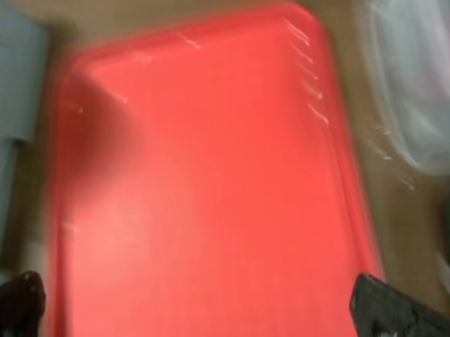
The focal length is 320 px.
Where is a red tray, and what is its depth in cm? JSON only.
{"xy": [212, 245], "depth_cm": 30.4}
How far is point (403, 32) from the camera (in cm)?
30.8
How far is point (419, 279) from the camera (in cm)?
26.0
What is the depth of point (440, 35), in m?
0.203
